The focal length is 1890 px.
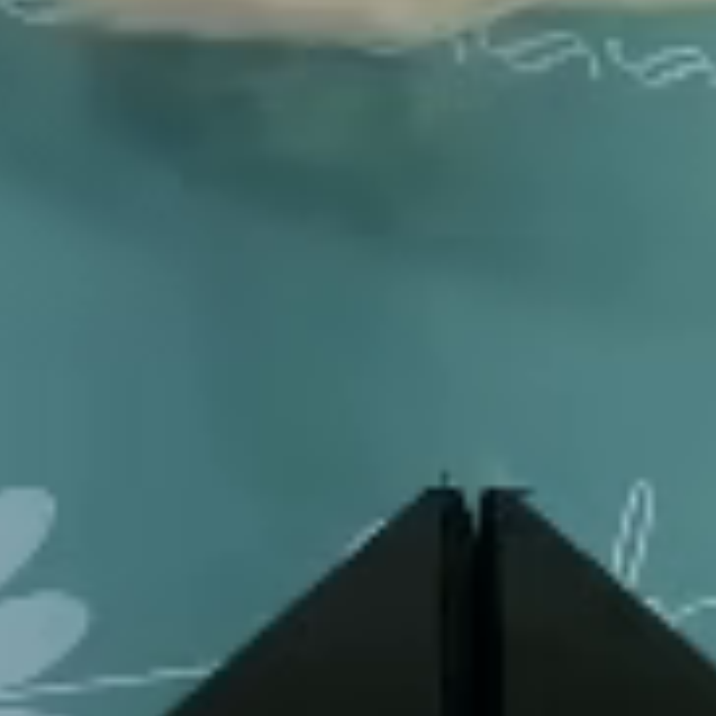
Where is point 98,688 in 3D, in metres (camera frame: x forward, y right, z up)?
(0.321, -0.043, -0.055)

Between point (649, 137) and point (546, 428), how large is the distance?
68mm

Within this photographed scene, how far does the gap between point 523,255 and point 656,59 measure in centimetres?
5.7

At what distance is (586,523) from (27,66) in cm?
14.4

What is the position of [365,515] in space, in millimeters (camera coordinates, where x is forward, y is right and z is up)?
(351, 2, -29)

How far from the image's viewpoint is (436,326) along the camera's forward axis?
0.362m

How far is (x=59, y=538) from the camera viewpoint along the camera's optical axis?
318 millimetres

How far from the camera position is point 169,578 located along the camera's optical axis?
1.080 ft

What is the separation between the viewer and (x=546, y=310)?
377mm

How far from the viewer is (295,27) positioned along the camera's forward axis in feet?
1.140

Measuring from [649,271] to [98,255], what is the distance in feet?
0.410

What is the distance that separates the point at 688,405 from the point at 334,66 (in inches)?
4.25

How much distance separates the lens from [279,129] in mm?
345

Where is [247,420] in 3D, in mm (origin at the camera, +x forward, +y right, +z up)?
(339, -19, -11)

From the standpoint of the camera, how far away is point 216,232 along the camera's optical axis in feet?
1.105

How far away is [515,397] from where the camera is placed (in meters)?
0.372

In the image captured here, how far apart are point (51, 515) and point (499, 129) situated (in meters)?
0.119

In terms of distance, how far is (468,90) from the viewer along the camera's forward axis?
369 millimetres
